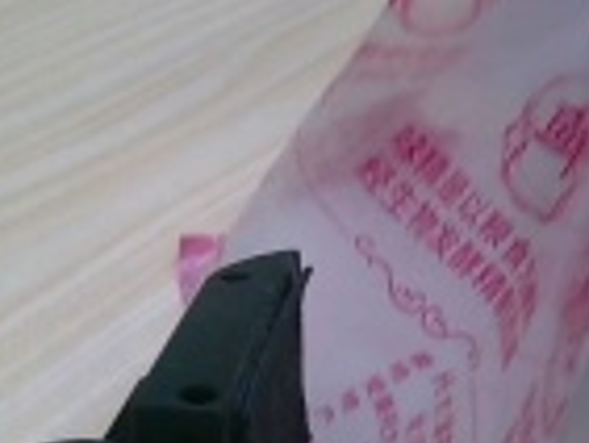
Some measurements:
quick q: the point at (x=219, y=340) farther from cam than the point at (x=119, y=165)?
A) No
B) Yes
A)
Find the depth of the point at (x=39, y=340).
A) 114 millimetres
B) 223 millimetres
B)
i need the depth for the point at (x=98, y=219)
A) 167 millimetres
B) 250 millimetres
B)
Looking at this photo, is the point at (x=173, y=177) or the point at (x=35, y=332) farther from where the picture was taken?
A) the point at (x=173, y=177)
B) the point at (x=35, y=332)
A)
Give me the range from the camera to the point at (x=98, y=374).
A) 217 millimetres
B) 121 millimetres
A)
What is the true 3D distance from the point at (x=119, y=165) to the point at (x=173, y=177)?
16 millimetres
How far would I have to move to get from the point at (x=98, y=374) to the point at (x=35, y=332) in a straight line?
20 millimetres
